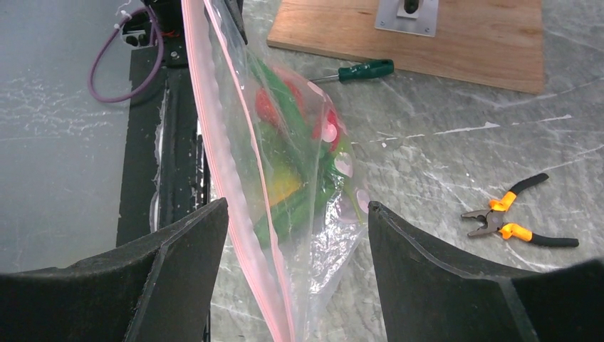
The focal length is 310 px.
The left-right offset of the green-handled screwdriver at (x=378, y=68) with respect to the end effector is 11 centimeters right.
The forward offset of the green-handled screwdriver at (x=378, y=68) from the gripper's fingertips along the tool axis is 34 centimeters.
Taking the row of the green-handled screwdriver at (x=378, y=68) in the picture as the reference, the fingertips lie below it.
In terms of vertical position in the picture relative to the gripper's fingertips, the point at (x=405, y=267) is further down.
